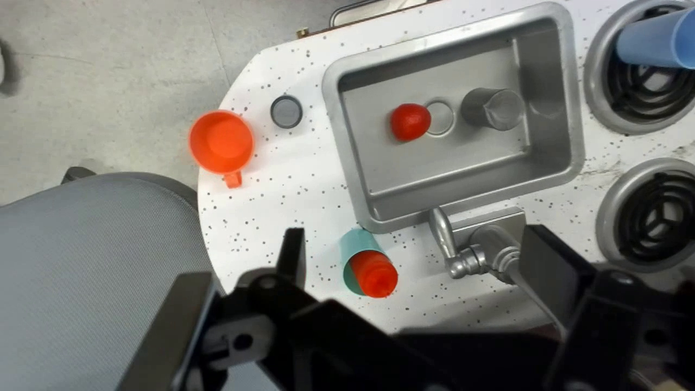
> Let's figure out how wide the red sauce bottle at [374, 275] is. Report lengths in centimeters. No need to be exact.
3 cm.
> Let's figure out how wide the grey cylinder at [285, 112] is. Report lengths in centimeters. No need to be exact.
3 cm.
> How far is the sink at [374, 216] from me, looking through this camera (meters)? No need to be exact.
0.42 m.
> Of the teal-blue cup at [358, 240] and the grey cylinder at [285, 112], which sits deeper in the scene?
The teal-blue cup.
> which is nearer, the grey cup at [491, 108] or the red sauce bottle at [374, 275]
The red sauce bottle.
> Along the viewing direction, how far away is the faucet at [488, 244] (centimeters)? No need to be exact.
39 cm.
